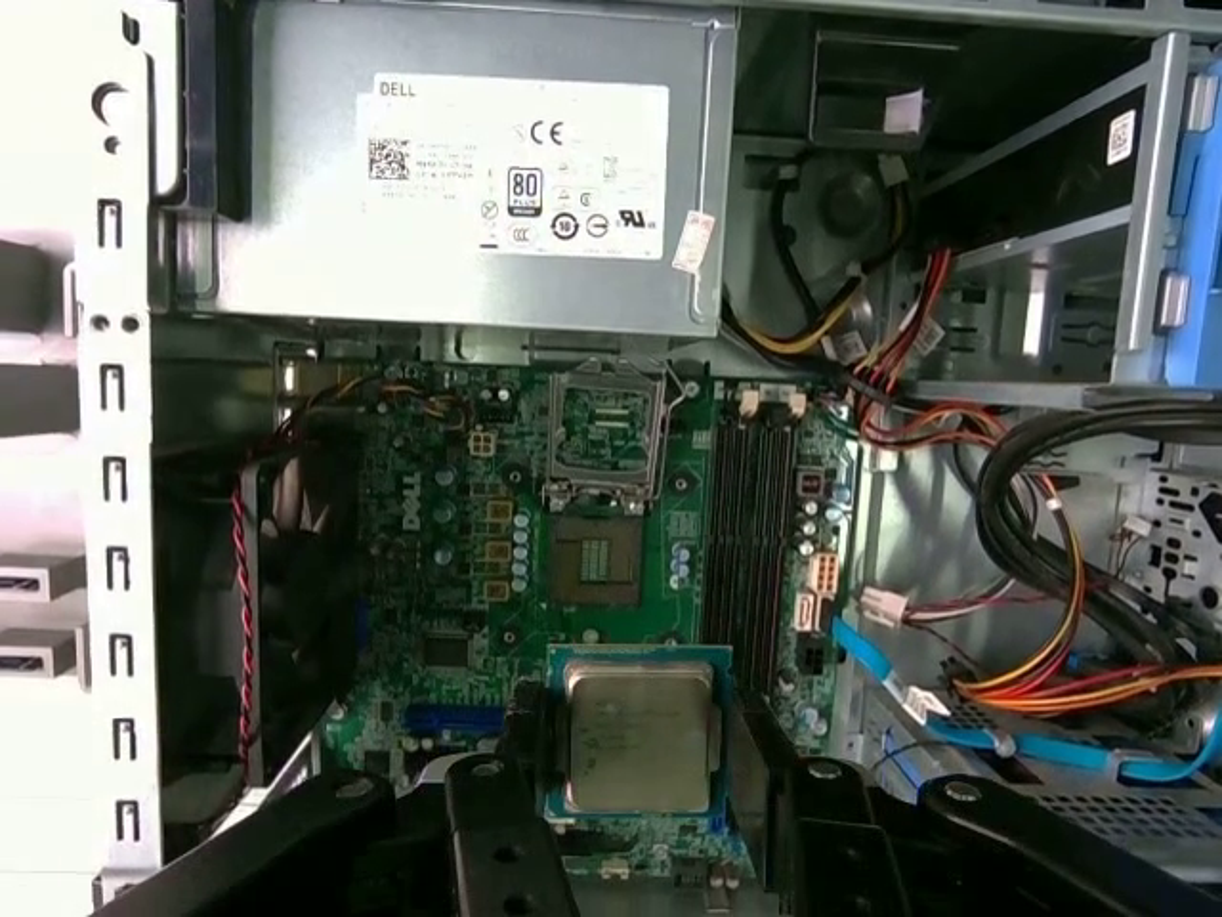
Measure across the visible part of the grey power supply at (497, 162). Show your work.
Actual span ~ 11.9 cm
Edges: (252, 150), (725, 174)
Span in the image = sqrt((725 - 252)**2 + (174 - 150)**2) = 474 px
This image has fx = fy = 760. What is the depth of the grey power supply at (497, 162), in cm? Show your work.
Distance from the camera = focal length * actual span / span in the image = 760 * 11.9 / 474 = 19.1 cm
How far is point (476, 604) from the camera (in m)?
0.350
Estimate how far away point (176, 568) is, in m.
0.194
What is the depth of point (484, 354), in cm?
34.5
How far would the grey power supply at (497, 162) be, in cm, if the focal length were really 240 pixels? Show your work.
Distance from the camera = focal length * actual span / span in the image = 240 * 11.9 / 474 = 6.0 cm
